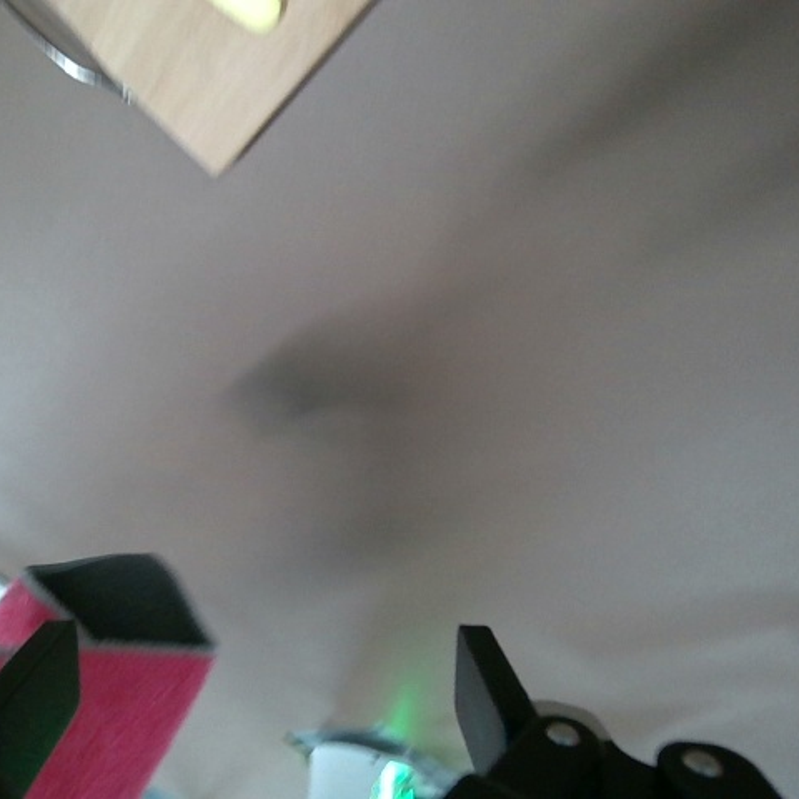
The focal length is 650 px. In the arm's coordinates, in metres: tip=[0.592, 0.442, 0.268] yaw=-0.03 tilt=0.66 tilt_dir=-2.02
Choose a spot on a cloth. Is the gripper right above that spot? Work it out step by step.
Cloth: at (110, 708)
Going straight down, the gripper lands at: (431, 211)
Offset right in the picture ≈ -0.061 m
Offset up in the picture ≈ -0.070 m
Picture right, in the arm's axes = (cos(yaw), sin(yaw)) = (cos(-0.03), sin(-0.03)) = (1.000, -0.030)
Picture up, in the arm's axes = (-sin(yaw), cos(yaw)) = (0.030, 1.000)
Move = offset right × picture right + offset up × picture up = -0.061 × (1.000, -0.030) + (-0.070) × (0.030, 1.000) = (-0.063, -0.068) m
Goal = tip + move = (0.592, 0.442) + (-0.063, -0.068) = (0.529, 0.374) m
Distance to move = √((-0.063)² + (-0.068)²) = 0.093 m
Lined up (within 0.02 m)? 0.093 ≥ 0.02, so no
